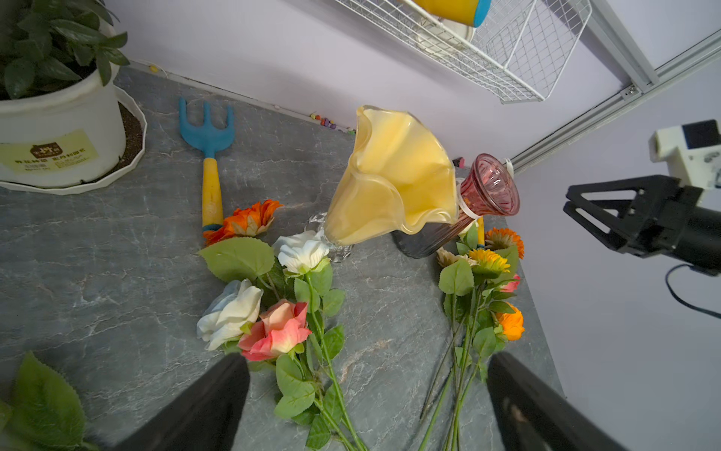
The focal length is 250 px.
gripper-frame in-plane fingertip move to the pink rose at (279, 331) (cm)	left 9.8, down 15.2
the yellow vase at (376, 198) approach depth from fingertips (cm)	16.9
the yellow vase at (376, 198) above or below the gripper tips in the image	above
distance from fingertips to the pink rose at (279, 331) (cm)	23.3
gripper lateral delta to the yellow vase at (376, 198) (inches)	right 0.5
